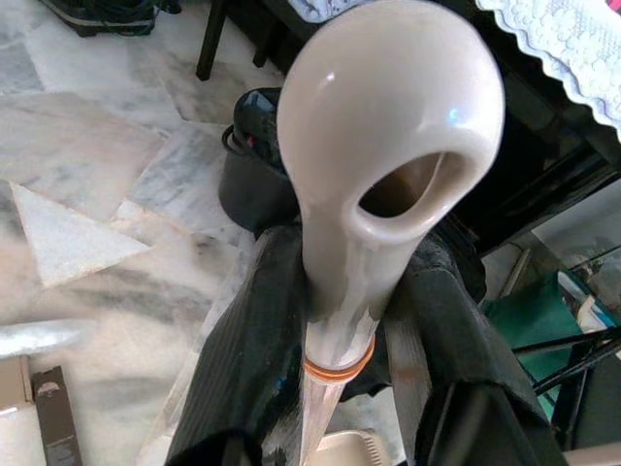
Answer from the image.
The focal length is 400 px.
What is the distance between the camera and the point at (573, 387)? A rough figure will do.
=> 0.71 m
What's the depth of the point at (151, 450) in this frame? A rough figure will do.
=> 0.68 m
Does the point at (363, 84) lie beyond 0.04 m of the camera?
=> yes
